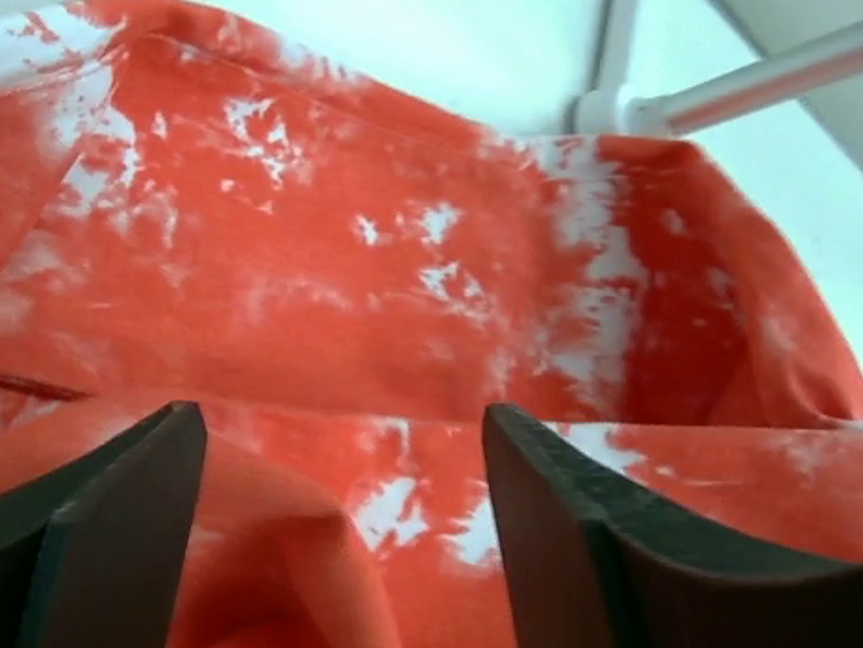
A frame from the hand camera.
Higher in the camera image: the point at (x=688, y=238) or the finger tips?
the point at (x=688, y=238)
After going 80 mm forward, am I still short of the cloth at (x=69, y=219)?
yes
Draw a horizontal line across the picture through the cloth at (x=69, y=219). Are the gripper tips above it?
no
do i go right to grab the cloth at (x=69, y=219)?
no
